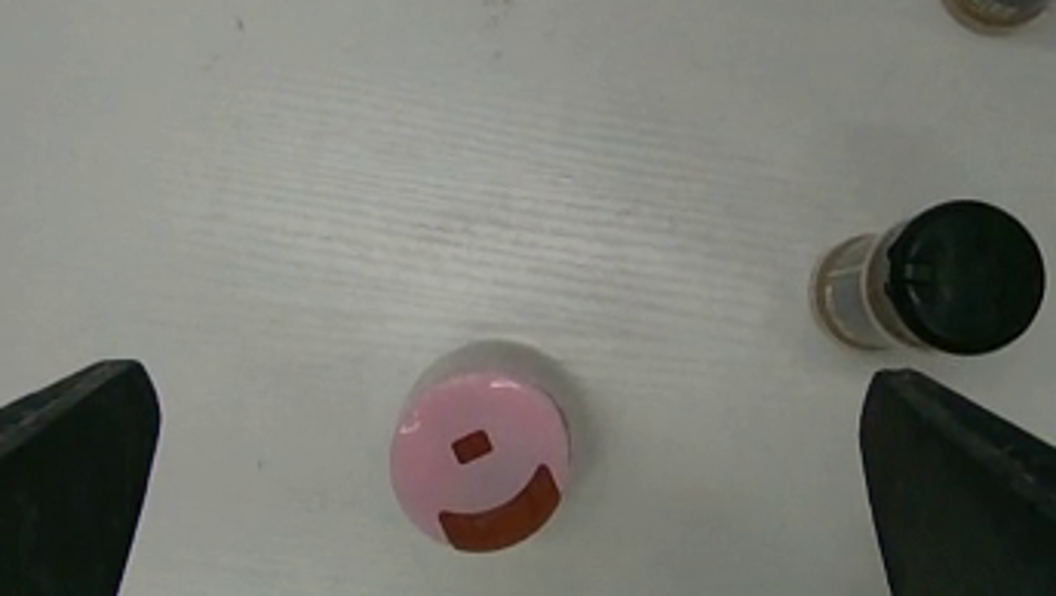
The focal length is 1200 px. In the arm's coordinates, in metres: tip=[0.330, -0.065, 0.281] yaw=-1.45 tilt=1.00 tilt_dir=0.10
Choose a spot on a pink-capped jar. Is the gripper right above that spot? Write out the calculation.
Pink-capped jar: at (480, 450)
Where the gripper would land: (511, 395)
Offset right in the image ~ -0.008 m
Offset up in the image ~ -0.014 m
Image right, in the arm's axes = (cos(yaw), sin(yaw)) = (cos(-1.45), sin(-1.45)) = (0.121, -0.993)
Image up, in the arm's axes = (-sin(yaw), cos(yaw)) = (0.993, 0.121)
Move = offset right * image right + offset up * image up = -0.008 * (0.121, -0.993) + (-0.014) * (0.993, 0.121) = (-0.015, 0.006) m
Goal = tip + move = (0.330, -0.065) + (-0.015, 0.006) = (0.315, -0.059) m
Distance to move = sqrt((-0.015)**2 + 0.006**2) = 0.016 m
Lined up (within 0.02 m)? 0.016 < 0.02, so yes
